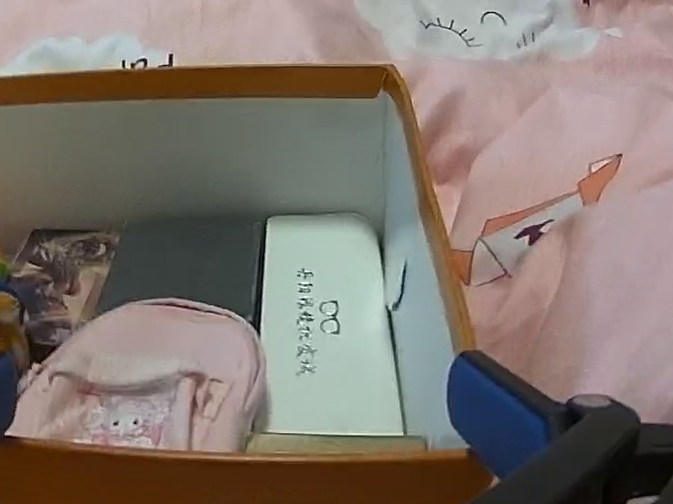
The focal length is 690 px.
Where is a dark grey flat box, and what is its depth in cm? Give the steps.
Position in the image: (186, 262)
Opposite edges: (113, 258), (261, 271)
Size in pixels = √((261 − 113)² + (271 − 258)²) = 149 px
True size ≈ 7.3 cm
Distance from the camera = focal length × true size ÷ size in pixels = 690 × 7.3 ÷ 149 = 33.8 cm
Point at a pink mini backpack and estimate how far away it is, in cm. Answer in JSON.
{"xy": [154, 376], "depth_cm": 23.1}
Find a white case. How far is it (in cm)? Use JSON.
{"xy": [328, 312], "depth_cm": 30.0}
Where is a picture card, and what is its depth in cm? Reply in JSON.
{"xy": [62, 267], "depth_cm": 34.4}
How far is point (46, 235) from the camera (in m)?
0.37
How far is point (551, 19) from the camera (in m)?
0.54
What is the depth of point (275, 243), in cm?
34.1
